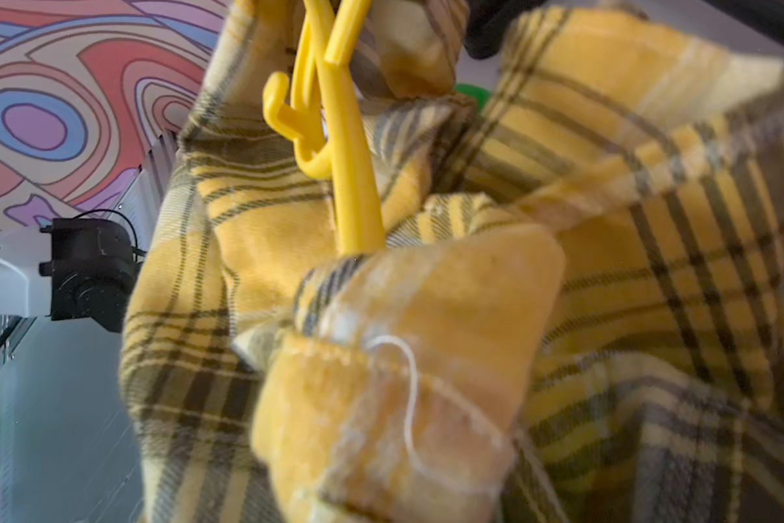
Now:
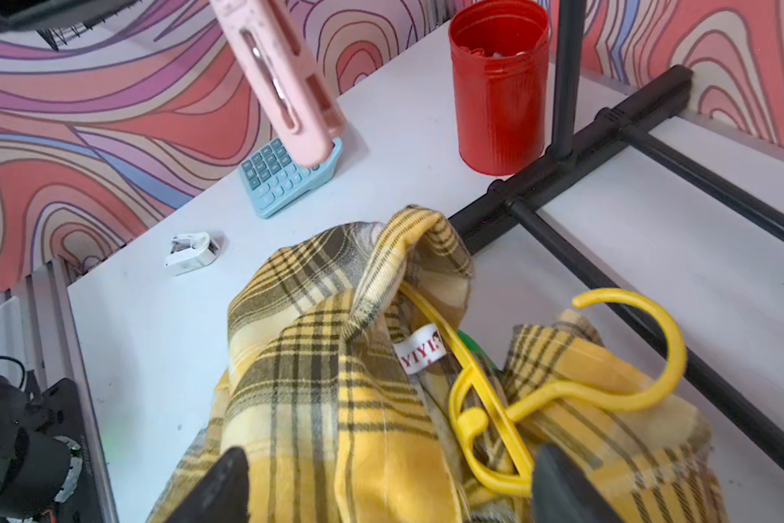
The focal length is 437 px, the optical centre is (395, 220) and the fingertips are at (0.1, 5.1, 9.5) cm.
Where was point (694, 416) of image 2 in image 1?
[769, 76]
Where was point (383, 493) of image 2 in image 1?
[254, 276]
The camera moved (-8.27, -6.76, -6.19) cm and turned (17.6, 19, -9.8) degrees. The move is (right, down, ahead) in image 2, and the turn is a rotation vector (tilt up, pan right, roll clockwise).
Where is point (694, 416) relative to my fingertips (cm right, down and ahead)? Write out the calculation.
Same point in image 1: (769, 76)
Lens distortion: small, but non-square pixels can throw off triangulation
Depth by eye ≈ 20.2 cm
Right of the camera ≈ 13.9 cm
Down from the camera ≈ 8.5 cm
From the fingertips = (right, down, depth) - fingertips = (13.9, 8.5, 20.2) - (0.1, 5.1, 9.5) = (13.8, 3.4, 10.7) cm
Between the fingers? no
